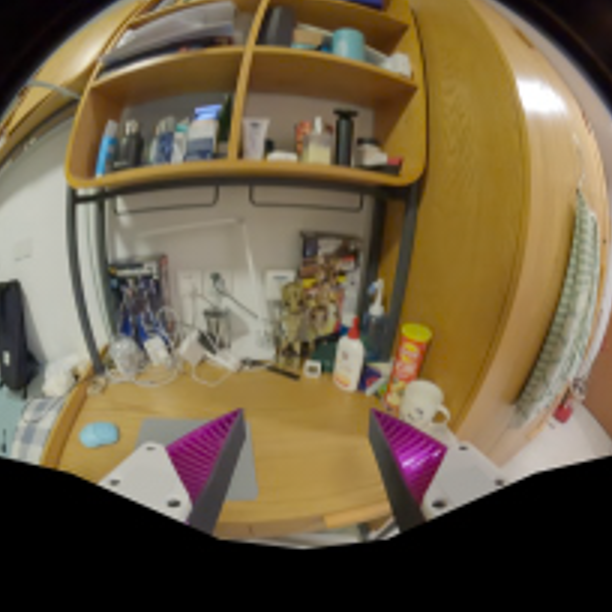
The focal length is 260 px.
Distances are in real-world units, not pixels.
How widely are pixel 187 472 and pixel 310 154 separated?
1.755 ft

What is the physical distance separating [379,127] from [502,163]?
0.454m

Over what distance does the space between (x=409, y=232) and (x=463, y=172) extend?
231 mm

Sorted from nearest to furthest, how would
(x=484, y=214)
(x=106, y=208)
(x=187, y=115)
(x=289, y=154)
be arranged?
(x=484, y=214), (x=289, y=154), (x=187, y=115), (x=106, y=208)

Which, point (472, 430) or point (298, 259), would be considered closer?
point (472, 430)

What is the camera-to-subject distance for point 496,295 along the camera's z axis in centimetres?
38.4

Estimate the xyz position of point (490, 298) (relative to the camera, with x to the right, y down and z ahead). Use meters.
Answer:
(0.344, -0.016, 0.400)

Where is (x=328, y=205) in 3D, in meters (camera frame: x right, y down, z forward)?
(0.070, -0.310, 0.767)

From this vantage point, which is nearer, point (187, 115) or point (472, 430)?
point (472, 430)

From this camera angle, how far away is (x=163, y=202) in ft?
2.153

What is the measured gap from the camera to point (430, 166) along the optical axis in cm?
51.9

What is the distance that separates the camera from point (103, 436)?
38.9 cm

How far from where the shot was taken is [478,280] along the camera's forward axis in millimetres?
429

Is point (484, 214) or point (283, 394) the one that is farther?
point (283, 394)

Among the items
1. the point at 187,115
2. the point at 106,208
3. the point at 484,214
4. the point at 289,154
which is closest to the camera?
the point at 484,214

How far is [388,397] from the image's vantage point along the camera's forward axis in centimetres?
62.1

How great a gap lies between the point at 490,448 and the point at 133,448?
1123 mm

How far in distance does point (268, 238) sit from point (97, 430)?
71.6 cm

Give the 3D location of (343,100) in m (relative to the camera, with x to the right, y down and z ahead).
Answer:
(0.117, -0.634, 0.613)

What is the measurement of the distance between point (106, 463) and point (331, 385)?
616 millimetres

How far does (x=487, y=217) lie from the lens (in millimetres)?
384

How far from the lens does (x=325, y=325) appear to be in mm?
853

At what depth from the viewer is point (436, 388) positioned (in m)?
0.546
